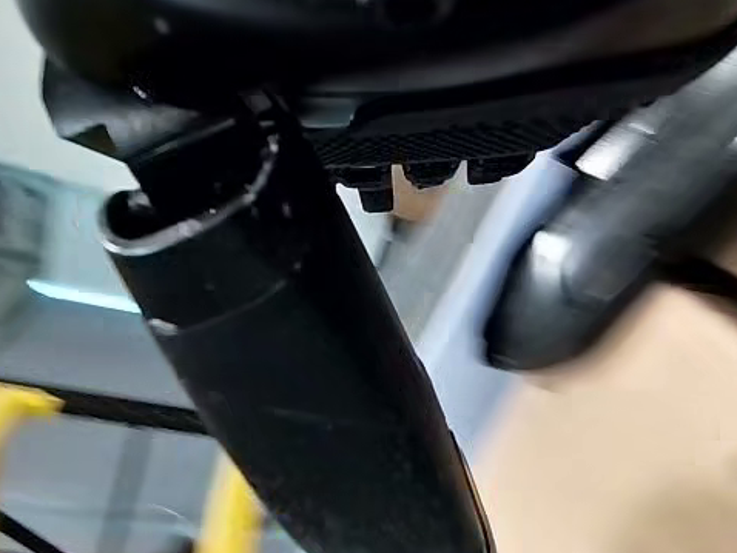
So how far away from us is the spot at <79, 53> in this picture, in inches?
I'd say 2.0 in.
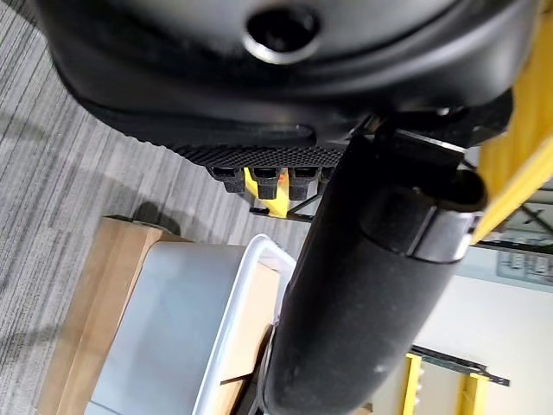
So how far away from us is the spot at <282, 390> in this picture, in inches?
I'd say 3.1 in.
